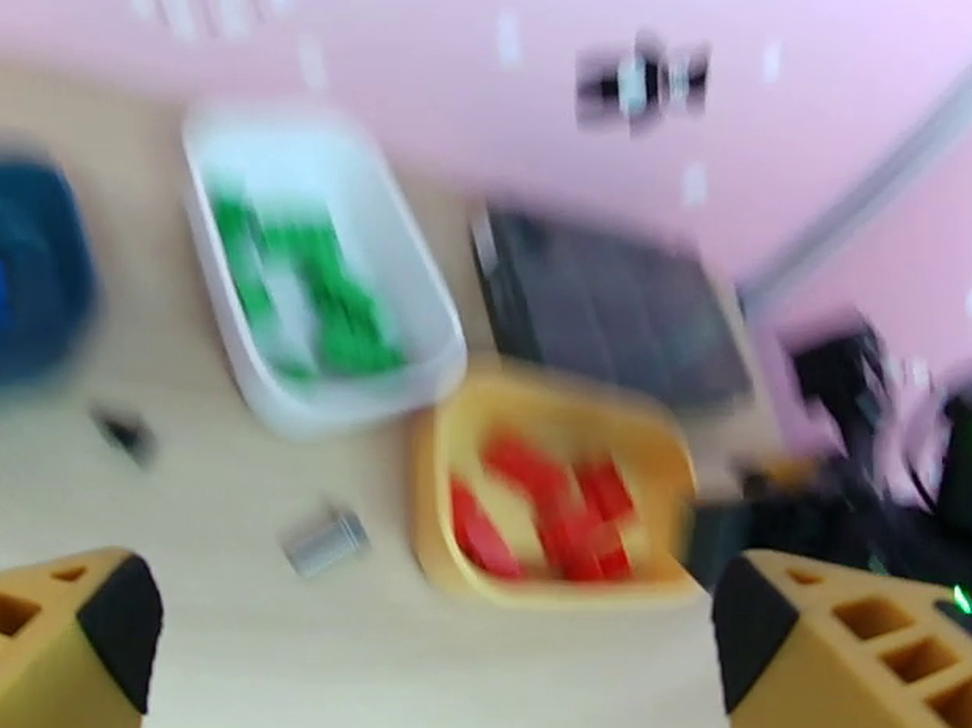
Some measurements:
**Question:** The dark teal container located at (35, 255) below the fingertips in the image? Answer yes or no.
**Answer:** no

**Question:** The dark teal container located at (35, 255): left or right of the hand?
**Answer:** left

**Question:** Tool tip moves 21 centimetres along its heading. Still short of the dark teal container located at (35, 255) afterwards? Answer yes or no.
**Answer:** yes

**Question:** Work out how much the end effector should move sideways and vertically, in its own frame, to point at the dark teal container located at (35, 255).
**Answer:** left 27.8 centimetres, down 8.8 centimetres

